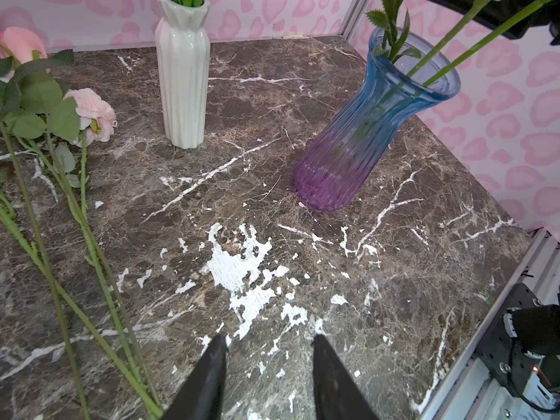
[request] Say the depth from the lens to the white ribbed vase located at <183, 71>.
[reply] That's 10.7 inches.
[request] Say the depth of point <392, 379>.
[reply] That's 12.5 inches.
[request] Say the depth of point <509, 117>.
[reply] That's 22.8 inches.
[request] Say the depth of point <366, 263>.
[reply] That's 15.2 inches.
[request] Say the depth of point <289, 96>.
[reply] That's 20.7 inches.
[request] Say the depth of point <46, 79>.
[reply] That's 11.4 inches.
